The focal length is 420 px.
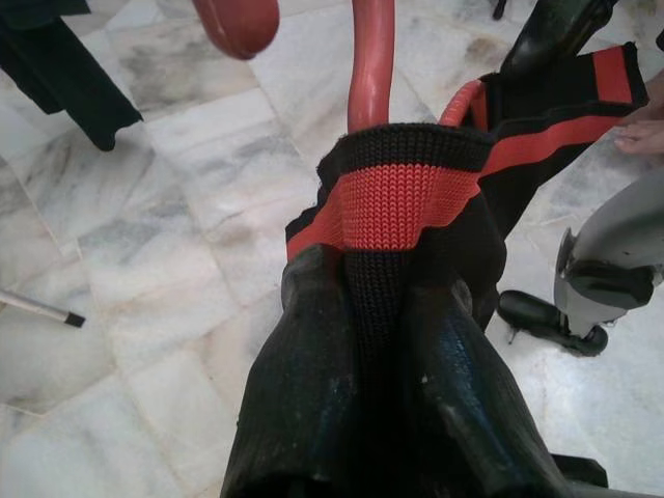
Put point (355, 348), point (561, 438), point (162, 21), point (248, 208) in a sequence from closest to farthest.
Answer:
point (355, 348), point (561, 438), point (248, 208), point (162, 21)

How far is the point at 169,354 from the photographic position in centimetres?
82.2

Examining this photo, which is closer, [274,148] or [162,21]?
[274,148]

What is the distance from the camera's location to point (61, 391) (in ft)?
2.687

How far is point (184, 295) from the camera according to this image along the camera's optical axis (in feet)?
2.839

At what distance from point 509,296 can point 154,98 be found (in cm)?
97.7

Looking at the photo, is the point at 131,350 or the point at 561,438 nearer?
the point at 561,438

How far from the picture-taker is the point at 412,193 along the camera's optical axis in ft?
0.217

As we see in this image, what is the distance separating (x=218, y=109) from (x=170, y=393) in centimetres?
67.4

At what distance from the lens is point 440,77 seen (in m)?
1.016

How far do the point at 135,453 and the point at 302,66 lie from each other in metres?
0.942

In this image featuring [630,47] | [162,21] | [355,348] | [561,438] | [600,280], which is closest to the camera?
[355,348]

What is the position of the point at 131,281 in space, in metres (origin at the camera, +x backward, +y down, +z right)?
(-0.890, 0.070, -0.437)

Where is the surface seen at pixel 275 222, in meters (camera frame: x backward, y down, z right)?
(-0.907, -0.058, -0.128)

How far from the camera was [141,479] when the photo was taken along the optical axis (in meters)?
0.743

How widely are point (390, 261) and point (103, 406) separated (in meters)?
0.914

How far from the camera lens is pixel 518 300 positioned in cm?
76.0

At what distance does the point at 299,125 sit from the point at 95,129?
0.437m

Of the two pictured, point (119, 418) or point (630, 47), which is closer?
point (630, 47)

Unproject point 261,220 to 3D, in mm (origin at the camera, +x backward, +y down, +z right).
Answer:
(-912, -63, -159)

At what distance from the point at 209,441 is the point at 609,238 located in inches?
27.96

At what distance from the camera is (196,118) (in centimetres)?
103.4

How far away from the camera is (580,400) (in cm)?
70.8
